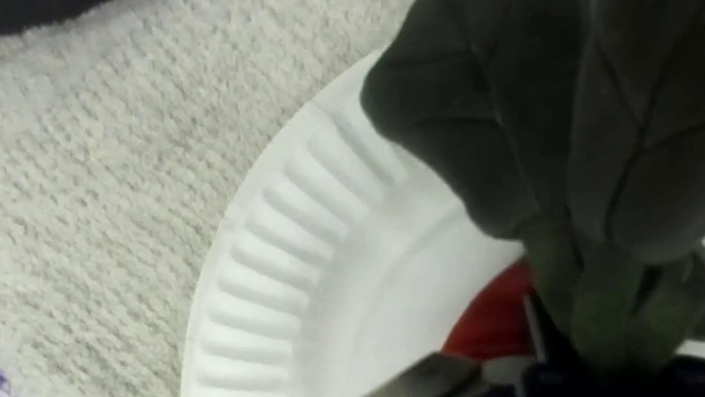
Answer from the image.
**What distance separates the spot at (412, 161) from the spot at (373, 281), in centimeters? Answer in JSON.**
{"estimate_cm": 3.6}

**Estimate the distance between the camera and the spot at (79, 158). Give it in centimeters. Answer in JSON.**
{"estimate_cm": 22.4}

**Estimate how far the spot at (150, 193) lies from the spot at (231, 136) in the physical scene. Give it in centimeters. Answer in JSON.**
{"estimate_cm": 2.9}

**The spot at (216, 341) and the spot at (79, 158): distance, in centimeters? Answer in JSON.**
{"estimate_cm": 6.3}

**How far off is the spot at (373, 281) from whoever took this picture, in centimeters? Answer in JSON.**
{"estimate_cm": 21.5}

**Give me the depth of the spot at (231, 136). Give it in centimeters. Answer in JSON.**
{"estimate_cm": 21.9}

**what depth is the spot at (412, 161) at
Give it in centimeters. Answer in JSON.**
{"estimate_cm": 20.6}

**What's the depth of the spot at (72, 98) in this frame, in centimeters? Answer in JSON.**
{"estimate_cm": 22.4}

